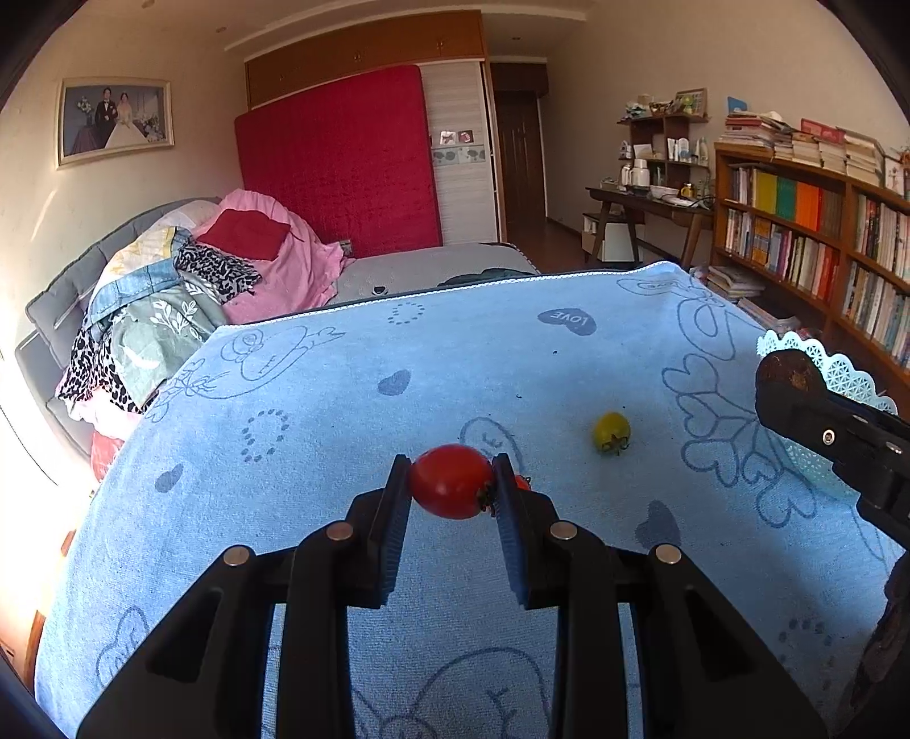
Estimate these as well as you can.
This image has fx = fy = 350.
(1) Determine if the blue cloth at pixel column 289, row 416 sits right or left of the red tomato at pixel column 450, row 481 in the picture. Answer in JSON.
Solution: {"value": "left"}
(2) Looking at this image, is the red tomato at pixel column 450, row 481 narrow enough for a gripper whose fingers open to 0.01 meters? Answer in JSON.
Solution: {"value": false}
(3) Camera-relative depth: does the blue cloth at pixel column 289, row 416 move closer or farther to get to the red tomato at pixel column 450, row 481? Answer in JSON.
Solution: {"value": "closer"}
